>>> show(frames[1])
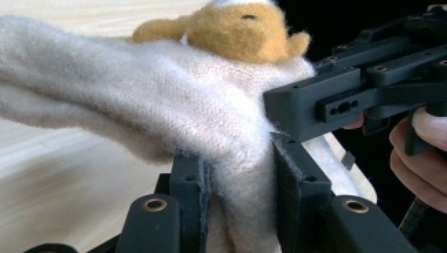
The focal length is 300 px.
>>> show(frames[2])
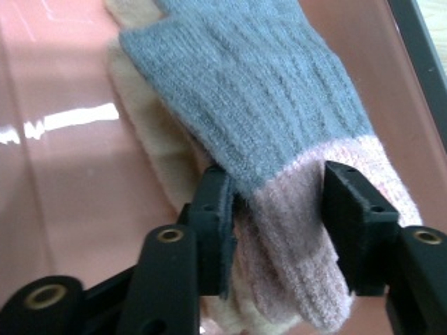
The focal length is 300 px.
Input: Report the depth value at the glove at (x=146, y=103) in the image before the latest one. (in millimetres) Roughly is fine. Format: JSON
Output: {"estimate_mm": 80}
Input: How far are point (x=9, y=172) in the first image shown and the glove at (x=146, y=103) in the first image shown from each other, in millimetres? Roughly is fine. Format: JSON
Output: {"estimate_mm": 197}
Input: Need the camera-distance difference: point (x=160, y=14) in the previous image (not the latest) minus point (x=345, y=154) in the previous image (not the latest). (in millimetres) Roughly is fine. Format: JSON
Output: {"estimate_mm": -106}
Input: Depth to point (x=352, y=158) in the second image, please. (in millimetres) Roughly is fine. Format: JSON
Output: {"estimate_mm": 111}
